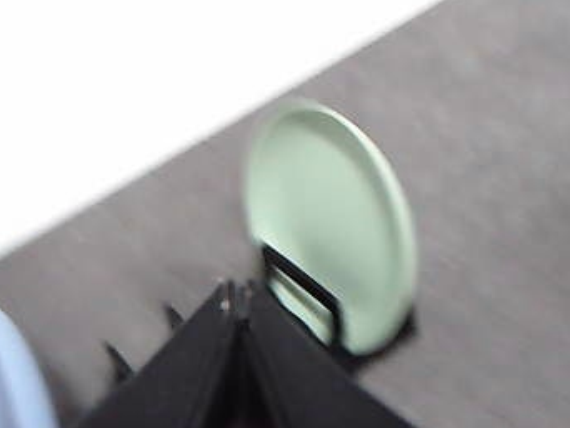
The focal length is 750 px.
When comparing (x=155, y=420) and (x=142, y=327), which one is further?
(x=142, y=327)

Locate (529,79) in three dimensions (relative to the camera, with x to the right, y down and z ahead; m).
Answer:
(0.287, -0.160, 0.904)

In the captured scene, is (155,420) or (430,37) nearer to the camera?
(155,420)

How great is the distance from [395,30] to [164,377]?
40.12 inches

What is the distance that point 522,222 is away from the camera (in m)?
0.726

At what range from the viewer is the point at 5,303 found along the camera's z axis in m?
0.777

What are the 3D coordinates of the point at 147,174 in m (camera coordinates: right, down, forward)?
(-0.168, -0.049, 0.915)

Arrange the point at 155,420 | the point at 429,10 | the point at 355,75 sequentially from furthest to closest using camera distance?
the point at 429,10
the point at 355,75
the point at 155,420

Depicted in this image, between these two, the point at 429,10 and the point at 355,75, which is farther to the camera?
the point at 429,10

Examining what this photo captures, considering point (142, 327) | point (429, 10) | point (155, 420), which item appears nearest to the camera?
point (155, 420)

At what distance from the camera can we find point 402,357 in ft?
2.084

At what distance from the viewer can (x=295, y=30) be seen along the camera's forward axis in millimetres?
974

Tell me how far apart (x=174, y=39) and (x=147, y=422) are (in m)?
0.827

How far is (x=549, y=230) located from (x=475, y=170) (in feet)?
0.368

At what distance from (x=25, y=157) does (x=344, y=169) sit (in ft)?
1.310

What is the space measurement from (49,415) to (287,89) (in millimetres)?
637

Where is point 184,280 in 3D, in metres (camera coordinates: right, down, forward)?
(-0.100, 0.066, 0.754)

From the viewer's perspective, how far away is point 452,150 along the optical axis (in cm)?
82.9

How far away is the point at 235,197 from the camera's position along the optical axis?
0.841m

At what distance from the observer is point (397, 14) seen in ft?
3.506

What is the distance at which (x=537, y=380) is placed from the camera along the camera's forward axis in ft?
1.953

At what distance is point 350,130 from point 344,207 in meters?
0.079

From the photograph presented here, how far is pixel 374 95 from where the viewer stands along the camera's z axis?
3.086 feet
